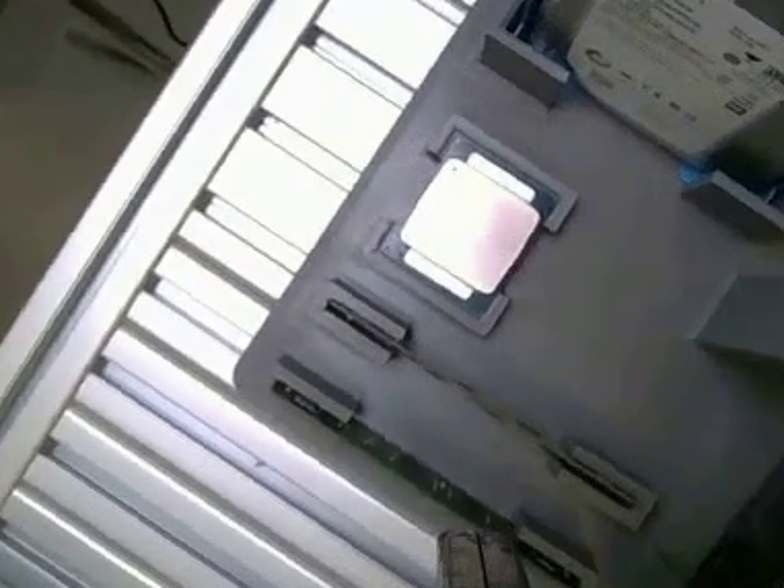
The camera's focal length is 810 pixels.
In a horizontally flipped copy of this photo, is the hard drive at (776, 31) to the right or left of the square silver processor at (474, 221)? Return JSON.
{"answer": "left"}
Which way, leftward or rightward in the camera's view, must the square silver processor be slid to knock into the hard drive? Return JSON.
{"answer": "rightward"}
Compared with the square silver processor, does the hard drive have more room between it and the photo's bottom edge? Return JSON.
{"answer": "yes"}
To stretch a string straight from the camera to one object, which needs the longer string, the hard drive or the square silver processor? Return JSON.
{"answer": "the square silver processor"}
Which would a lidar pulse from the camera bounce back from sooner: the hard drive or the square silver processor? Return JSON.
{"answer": "the hard drive"}
